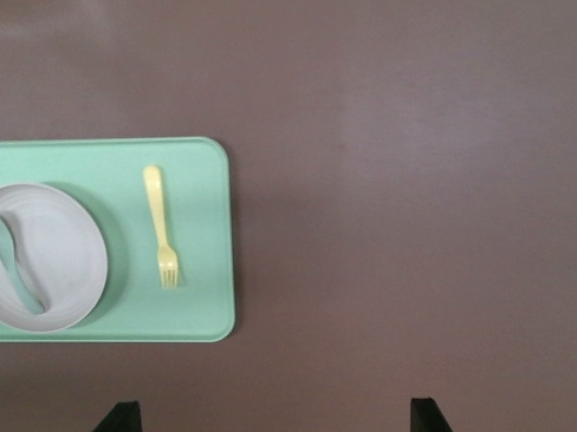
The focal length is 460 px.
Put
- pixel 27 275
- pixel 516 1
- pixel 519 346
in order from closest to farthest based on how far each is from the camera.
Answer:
pixel 516 1, pixel 519 346, pixel 27 275

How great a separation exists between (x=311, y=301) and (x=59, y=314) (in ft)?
1.105

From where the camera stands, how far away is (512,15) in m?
0.533

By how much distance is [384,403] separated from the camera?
60.0cm

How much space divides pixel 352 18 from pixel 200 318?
1.380 ft

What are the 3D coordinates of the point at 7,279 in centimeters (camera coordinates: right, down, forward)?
(-37.3, 8.5, 61.5)

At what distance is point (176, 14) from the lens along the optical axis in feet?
1.856

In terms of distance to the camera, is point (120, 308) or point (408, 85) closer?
point (408, 85)

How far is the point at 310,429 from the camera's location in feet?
2.011

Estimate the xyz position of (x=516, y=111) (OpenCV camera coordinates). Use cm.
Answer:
(27.4, -12.6, 54.4)

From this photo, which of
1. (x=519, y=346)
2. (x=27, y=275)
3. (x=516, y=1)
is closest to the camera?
(x=516, y=1)

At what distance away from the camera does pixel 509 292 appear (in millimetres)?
569

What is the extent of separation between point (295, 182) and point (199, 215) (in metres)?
0.129

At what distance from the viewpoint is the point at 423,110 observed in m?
0.553

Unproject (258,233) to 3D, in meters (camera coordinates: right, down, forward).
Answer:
(-0.038, 0.022, 0.588)

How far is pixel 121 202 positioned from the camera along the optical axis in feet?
1.959

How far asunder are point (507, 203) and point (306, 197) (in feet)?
0.820

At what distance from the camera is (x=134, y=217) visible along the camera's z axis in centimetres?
59.8

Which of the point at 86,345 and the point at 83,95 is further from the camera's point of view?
the point at 86,345

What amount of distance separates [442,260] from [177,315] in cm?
35.3

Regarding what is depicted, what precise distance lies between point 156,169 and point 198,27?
0.179 meters

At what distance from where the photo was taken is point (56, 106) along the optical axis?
59.1cm
